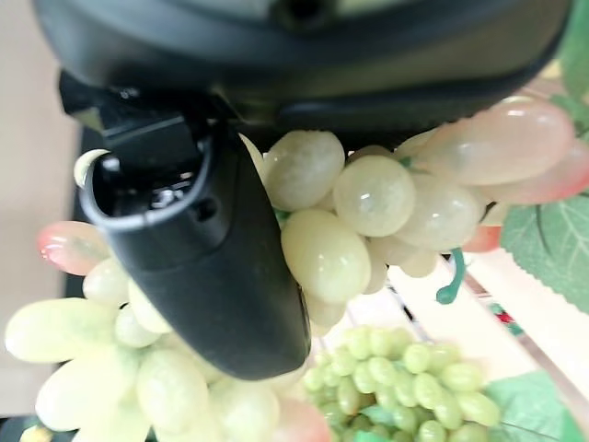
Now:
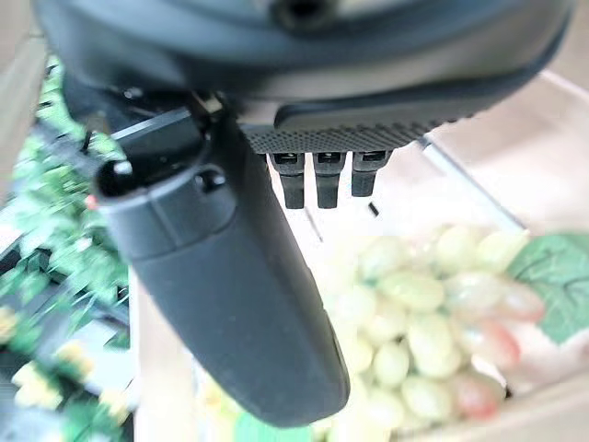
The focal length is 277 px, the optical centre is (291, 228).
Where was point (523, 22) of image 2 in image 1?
on the gripper
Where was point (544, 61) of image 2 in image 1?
on the gripper
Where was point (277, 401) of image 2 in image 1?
on the gripper
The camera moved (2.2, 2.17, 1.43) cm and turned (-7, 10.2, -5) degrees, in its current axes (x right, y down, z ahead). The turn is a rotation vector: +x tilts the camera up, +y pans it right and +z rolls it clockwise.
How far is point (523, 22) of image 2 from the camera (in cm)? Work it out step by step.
Same point in image 1: it moves with the camera, so can't triangulate
Estimated depth ≈ 4.0 cm
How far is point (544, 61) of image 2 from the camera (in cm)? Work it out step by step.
Same point in image 1: it moves with the camera, so can't triangulate
Estimated depth ≈ 4.9 cm
